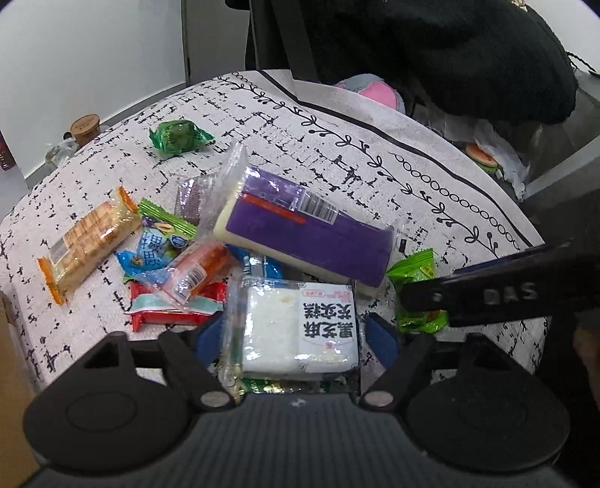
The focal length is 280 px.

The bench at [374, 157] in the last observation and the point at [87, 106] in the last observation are 124.7 centimeters apart.
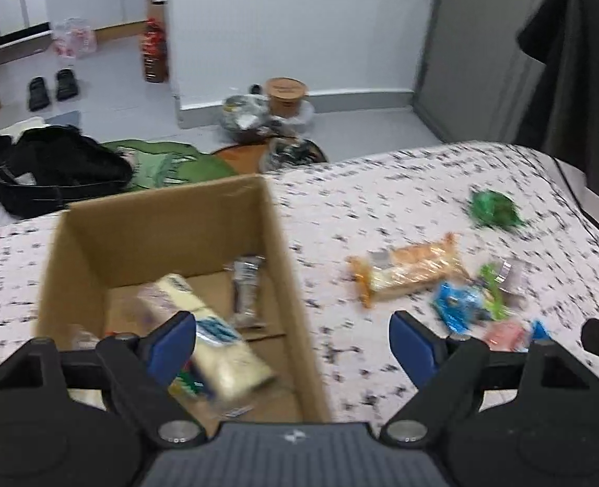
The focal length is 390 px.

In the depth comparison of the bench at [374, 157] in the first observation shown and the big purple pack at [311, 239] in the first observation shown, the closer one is the big purple pack.
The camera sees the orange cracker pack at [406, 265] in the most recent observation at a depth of 31.2 centimeters.
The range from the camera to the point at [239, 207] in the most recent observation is 27.7 centimeters.
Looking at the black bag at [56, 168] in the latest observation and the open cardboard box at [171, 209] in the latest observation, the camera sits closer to the open cardboard box.
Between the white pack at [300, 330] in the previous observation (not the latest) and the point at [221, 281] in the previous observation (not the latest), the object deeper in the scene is the point at [221, 281] in the previous observation (not the latest).
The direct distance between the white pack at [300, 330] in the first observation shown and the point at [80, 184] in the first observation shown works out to 26.6 centimeters.
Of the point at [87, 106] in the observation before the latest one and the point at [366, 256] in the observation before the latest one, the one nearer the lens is the point at [366, 256] in the observation before the latest one.
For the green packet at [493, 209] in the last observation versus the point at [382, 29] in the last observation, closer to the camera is the green packet at [493, 209] in the last observation.
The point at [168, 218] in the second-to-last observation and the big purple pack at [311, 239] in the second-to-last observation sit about 10.4 centimeters from each other.
